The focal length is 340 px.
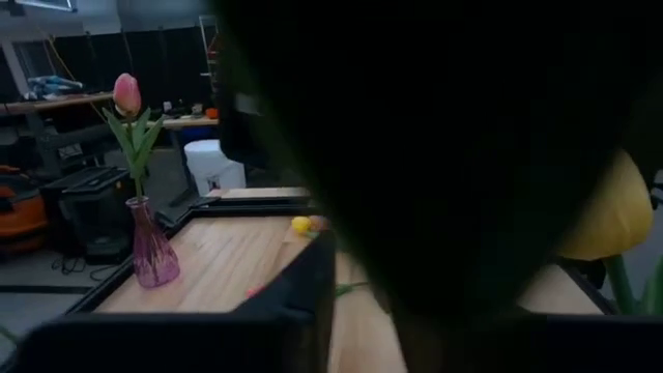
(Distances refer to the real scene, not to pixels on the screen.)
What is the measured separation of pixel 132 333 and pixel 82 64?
4.835 meters

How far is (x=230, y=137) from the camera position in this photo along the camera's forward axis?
0.186 metres

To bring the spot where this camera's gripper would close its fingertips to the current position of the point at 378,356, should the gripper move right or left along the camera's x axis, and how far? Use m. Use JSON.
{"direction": "right", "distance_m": 0.043}

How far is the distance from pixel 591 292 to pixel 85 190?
8.045 ft

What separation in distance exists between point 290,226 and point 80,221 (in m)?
2.060

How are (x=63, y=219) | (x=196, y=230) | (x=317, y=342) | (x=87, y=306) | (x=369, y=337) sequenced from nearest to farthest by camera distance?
(x=317, y=342) < (x=369, y=337) < (x=87, y=306) < (x=196, y=230) < (x=63, y=219)

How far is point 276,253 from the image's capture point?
2.046ft

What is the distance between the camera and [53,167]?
9.402ft

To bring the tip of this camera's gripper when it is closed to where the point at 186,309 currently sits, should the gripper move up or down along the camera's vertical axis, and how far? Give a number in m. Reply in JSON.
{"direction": "down", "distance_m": 0.159}

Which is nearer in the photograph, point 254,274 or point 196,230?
point 254,274

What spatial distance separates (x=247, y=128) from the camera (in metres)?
0.183

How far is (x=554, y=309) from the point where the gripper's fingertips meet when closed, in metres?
0.463

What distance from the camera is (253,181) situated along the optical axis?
3.278 m

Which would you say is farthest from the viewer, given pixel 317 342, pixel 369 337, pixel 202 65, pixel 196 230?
pixel 202 65

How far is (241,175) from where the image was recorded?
8.758ft

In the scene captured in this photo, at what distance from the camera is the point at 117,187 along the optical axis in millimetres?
2172

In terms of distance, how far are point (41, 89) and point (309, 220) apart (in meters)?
3.856

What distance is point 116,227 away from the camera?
217.5 centimetres

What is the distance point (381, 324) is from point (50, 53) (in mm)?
5003

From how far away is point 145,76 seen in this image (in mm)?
3657

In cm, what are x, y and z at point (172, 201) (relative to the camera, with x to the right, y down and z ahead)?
(-143.9, 10.8, 298.1)

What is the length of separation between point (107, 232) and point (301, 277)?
8.485ft

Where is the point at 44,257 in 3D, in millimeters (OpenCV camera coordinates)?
(-1987, 467, 2273)

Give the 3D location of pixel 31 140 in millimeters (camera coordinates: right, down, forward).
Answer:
(-2679, -434, 2940)

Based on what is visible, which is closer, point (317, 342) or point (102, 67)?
point (317, 342)

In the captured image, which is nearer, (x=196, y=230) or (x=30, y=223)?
(x=196, y=230)

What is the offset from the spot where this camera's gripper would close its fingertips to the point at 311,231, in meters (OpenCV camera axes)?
(-0.055, 0.066, 0.566)
